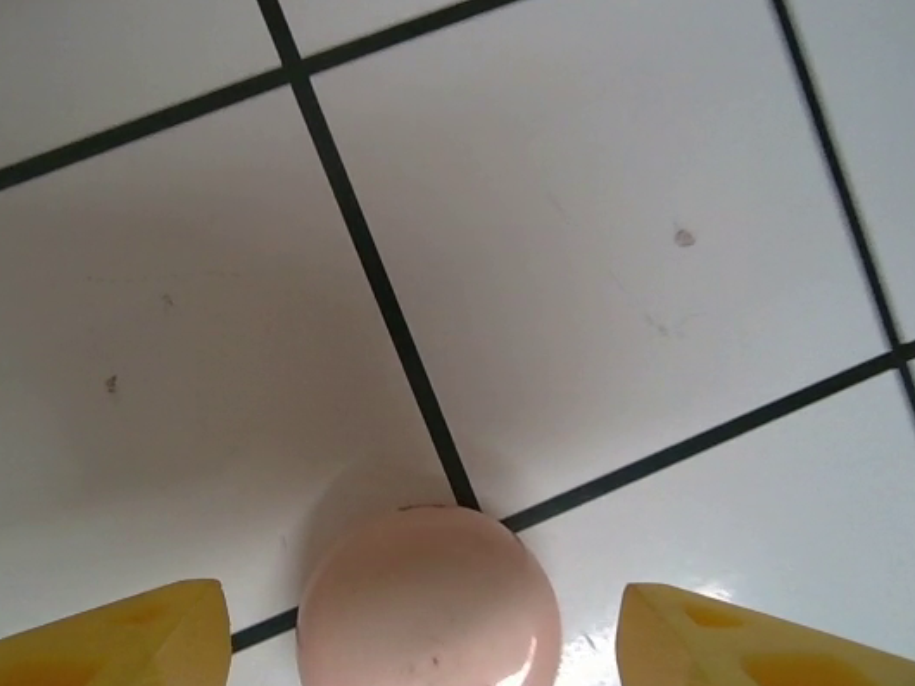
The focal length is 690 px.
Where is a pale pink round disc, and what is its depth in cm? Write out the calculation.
Position in the image: (427, 636)
Opposite edges: (298, 655), (561, 626)
Apparent size = sqrt((561 - 298)^2 + (655 - 626)^2) = 265 px
Physical size: about 4.8 cm
Distance = focal length * physical size / apparent size = 690 * 4.8 / 265 = 12.5 cm
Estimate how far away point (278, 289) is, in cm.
13.4
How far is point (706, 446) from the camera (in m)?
0.14
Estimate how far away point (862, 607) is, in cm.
14.9
